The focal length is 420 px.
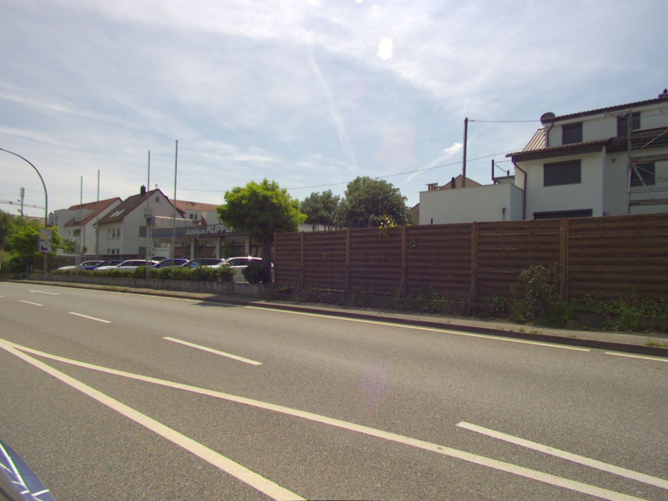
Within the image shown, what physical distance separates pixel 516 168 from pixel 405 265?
1508 centimetres

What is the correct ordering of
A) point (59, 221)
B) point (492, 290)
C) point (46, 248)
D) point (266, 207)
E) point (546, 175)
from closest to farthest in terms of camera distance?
1. point (492, 290)
2. point (266, 207)
3. point (546, 175)
4. point (46, 248)
5. point (59, 221)

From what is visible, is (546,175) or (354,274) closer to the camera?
(354,274)

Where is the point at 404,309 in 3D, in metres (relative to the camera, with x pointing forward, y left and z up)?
(10.30, -1.75, -1.42)

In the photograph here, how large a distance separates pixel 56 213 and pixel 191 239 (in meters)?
56.3

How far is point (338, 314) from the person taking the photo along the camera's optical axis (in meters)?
10.3

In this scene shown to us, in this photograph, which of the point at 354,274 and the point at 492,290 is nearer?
the point at 492,290

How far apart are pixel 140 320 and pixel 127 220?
53067 millimetres

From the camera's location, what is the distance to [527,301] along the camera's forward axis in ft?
28.8

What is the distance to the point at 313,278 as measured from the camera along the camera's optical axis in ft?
42.5

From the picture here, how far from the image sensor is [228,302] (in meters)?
13.6

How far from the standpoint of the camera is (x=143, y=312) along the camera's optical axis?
38.6 feet

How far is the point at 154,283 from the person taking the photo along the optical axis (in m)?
20.3

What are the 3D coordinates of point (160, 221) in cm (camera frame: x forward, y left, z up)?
(6085, 2518, 409)

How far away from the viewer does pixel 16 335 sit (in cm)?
852

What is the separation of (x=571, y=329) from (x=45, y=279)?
115ft

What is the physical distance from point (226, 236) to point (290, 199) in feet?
58.9

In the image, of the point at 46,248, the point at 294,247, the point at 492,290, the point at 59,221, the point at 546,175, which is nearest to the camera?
the point at 492,290

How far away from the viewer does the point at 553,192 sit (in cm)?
2139

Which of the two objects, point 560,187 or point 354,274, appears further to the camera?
point 560,187

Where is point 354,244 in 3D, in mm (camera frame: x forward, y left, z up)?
(11887, -587, 161)

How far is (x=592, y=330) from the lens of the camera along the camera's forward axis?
289 inches

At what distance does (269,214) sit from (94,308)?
628cm
